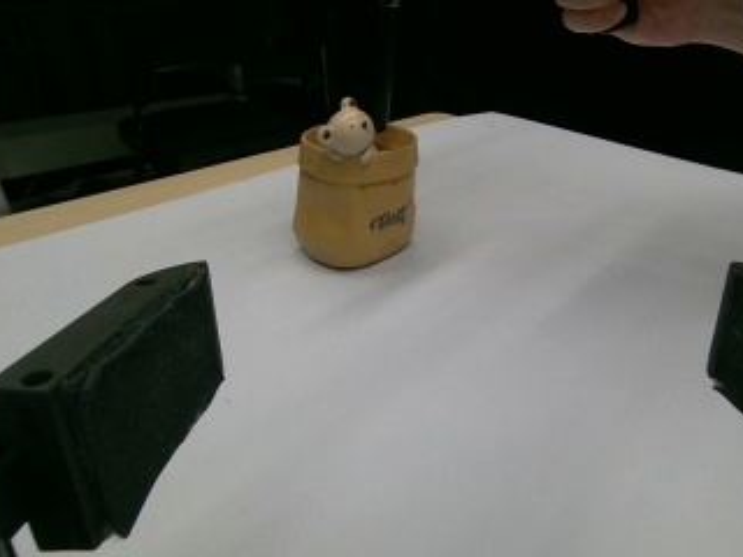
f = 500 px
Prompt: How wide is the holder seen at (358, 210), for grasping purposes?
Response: 7.4cm

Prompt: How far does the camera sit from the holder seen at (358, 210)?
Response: 31.0cm

